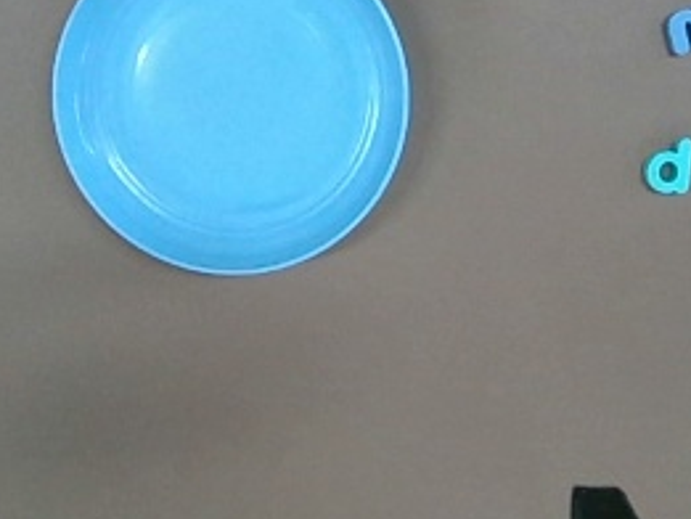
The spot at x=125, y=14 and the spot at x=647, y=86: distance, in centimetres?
About 29.6 cm
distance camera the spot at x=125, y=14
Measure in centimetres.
About 55.9 cm
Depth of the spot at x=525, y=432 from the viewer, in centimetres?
About 62.4 cm
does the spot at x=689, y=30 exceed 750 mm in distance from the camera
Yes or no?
No
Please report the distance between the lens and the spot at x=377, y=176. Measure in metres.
About 0.571 m
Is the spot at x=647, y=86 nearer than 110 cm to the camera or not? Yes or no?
Yes
